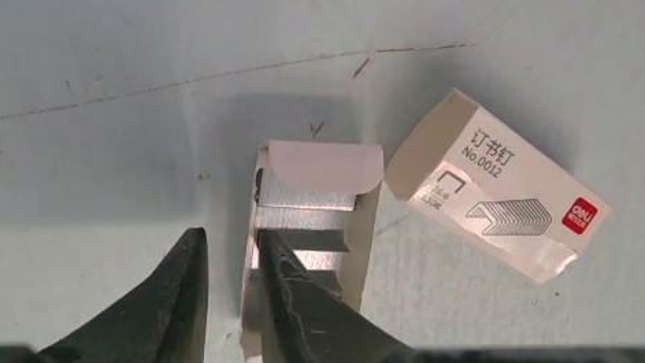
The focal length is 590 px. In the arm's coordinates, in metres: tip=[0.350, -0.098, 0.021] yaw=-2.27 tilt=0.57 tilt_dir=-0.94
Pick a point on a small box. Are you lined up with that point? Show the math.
Small box: pixel (470, 174)
Spot straight below the gripper: (224, 221)
Error right in the image ≈ 0.058 m
Error up in the image ≈ 0.016 m
Image right, in the arm's axes = (cos(yaw), sin(yaw)) = (cos(-2.27), sin(-2.27)) = (-0.644, -0.765)
Image up, in the arm's axes = (-sin(yaw), cos(yaw)) = (0.765, -0.644)
Move = error right * image right + error up * image up = 0.058 * (-0.644, -0.765) + 0.016 * (0.765, -0.644) = (-0.025, -0.055) m
New position = tip + move = (0.350, -0.098) + (-0.025, -0.055) = (0.325, -0.153) m
Distance to move = sqrt((-0.025)^2 + (-0.055)^2) = 0.060 m
Lined up (within 0.02 m)? 0.060 >= 0.02, so no
